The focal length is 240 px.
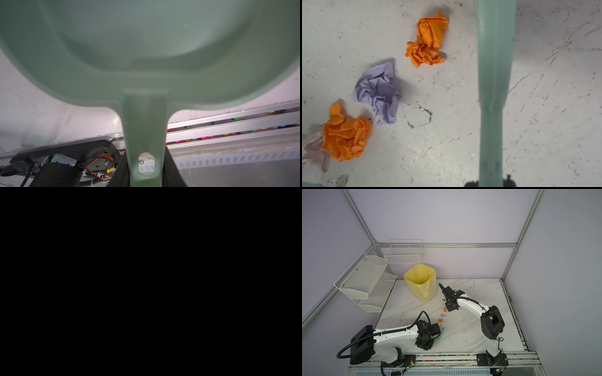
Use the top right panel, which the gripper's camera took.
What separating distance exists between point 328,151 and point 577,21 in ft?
0.730

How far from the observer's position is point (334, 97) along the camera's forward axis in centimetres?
20.9

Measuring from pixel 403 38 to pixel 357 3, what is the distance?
43mm

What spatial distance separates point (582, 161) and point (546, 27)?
0.109 meters

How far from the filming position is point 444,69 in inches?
7.57

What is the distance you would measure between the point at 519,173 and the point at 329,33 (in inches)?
7.26

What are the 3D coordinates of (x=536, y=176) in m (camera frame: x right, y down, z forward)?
(0.072, 0.064, 0.203)

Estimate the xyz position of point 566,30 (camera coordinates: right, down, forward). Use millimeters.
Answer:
(89, -46, 172)

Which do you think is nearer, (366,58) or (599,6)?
(599,6)

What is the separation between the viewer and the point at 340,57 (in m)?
0.201

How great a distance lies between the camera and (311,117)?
0.708 feet

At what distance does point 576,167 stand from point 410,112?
14.4 cm

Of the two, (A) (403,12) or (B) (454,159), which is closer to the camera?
(A) (403,12)

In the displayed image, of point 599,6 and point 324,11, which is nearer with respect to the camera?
point 599,6

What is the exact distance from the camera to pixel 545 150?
197mm

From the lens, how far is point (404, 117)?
206mm

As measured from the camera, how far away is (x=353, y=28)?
194mm

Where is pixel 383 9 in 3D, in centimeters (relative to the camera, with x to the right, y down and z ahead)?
(-5.2, -6.1, 18.7)

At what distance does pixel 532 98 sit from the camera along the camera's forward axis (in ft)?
0.617

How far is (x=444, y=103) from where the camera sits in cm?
19.9

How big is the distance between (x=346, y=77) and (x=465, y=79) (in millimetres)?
93
